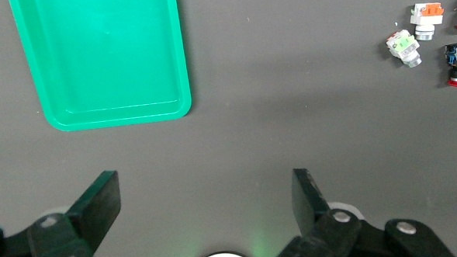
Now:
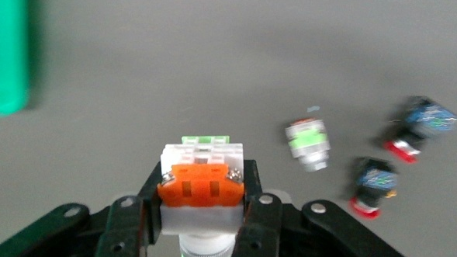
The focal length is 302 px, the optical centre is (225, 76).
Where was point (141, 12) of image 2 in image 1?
[259, 1]
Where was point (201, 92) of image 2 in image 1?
[315, 43]
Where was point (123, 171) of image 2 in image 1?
[271, 134]
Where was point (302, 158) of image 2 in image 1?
[404, 59]
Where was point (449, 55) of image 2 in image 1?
out of view
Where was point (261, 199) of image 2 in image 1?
on the gripper
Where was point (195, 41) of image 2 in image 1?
[301, 7]
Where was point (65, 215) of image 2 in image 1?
on the gripper
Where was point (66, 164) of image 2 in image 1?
[224, 147]
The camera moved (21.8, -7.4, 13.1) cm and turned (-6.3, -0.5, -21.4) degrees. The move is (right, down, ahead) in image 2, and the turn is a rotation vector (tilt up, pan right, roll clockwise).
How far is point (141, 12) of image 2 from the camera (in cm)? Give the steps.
Same point in image 1: (259, 1)
Lens distortion: small
Corrected for the turn = (259, 1) rotated by (6.3, 0.5, 21.4) degrees = (295, -16)
Parallax in x = 295 - 141 = 154 px
Pixels from centre = 295 - 225 = 70 px
Depth = (focal length · move right - pixels from centre · move ahead) / parallax = (302 · 21.8 - 70 · 13.1) / 154 = (6583.6 - 917) / 154 = 5666.6 / 154 = 36.8 cm
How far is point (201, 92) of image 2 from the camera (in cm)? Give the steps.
Same point in image 1: (315, 43)
Lens distortion: small
Corrected for the turn = (315, 43) rotated by (6.3, 0.5, 21.4) degrees = (331, 46)
Parallax in x = 331 - 201 = 130 px
Pixels from centre = 331 - 225 = 106 px
Depth = (focal length · move right - pixels from centre · move ahead) / parallax = (302 · 21.8 - 106 · 13.1) / 130 = (6583.6 - 1388.6) / 130 = 5195 / 130 = 40.0 cm
